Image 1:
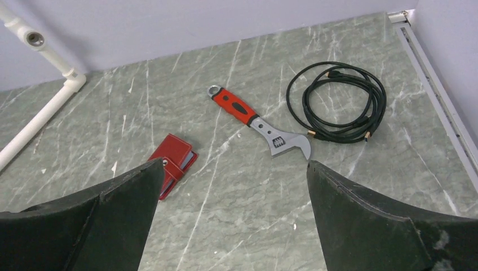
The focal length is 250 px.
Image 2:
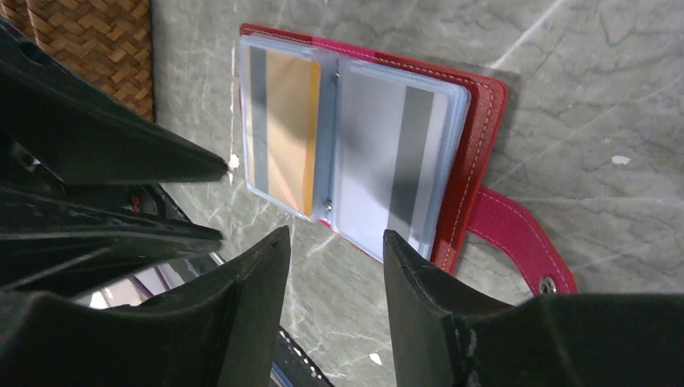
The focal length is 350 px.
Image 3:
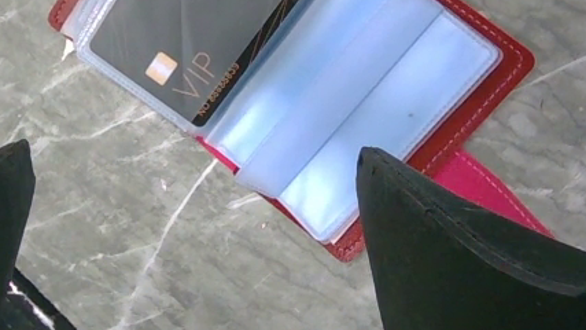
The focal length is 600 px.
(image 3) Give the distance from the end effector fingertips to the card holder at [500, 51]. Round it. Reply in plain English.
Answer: The gap between the jaw tips and the card holder at [500, 51] is about 0.11 m.
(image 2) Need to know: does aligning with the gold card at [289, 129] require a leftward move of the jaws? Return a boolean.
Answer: true
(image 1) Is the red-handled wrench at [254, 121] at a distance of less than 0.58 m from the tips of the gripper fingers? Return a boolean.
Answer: true
